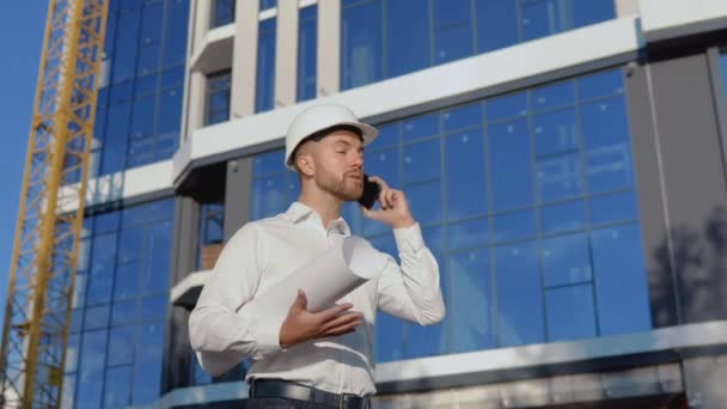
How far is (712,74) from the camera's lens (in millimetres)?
24734

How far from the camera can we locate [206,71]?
3622cm

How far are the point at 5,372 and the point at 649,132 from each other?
99.9ft

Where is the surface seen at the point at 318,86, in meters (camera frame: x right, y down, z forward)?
(-1.33, -3.48, 30.22)

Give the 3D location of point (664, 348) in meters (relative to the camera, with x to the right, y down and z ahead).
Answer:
(6.64, 3.18, 22.56)

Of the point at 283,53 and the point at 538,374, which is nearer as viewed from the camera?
the point at 538,374

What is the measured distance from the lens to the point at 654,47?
25125 mm

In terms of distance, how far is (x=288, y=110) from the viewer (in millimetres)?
30375

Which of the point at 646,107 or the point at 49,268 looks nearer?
the point at 646,107

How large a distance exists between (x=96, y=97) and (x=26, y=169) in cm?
689

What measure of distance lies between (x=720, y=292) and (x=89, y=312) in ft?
72.9

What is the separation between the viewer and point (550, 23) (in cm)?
2688

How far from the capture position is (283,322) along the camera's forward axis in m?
3.89

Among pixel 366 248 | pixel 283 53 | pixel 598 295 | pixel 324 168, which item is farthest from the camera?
pixel 283 53

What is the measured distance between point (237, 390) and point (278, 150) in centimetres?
720

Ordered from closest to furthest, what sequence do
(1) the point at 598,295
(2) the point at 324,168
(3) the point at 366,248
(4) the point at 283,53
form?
(3) the point at 366,248
(2) the point at 324,168
(1) the point at 598,295
(4) the point at 283,53

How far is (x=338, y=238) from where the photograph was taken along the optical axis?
15.1ft

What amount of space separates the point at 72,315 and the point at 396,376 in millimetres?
16608

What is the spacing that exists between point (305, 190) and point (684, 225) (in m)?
20.4

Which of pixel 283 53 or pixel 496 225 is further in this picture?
pixel 283 53

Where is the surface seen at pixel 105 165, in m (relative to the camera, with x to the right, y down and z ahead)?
(-9.59, -1.45, 38.06)

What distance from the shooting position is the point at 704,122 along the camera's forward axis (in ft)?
80.1

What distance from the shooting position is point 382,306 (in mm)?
4855
